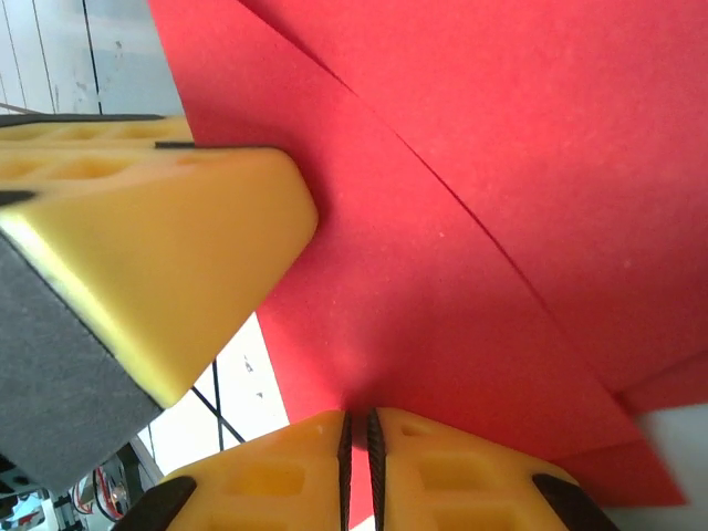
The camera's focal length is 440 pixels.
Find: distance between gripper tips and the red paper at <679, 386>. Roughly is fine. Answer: The fingertips are 6 centimetres from the red paper at <679, 386>.
